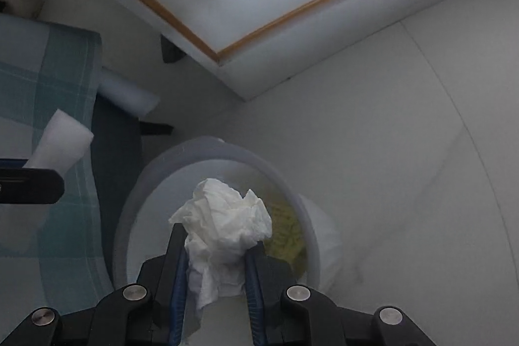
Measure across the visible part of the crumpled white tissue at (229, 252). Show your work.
Actual size: about 5.1 cm
Edge pixels: (208, 178), (241, 293)
Apparent size = sqrt((241 - 208)^2 + (293 - 178)^2) = 120 px
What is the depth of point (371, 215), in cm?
36.4
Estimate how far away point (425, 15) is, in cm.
36.7
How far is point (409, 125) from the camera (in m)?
0.359
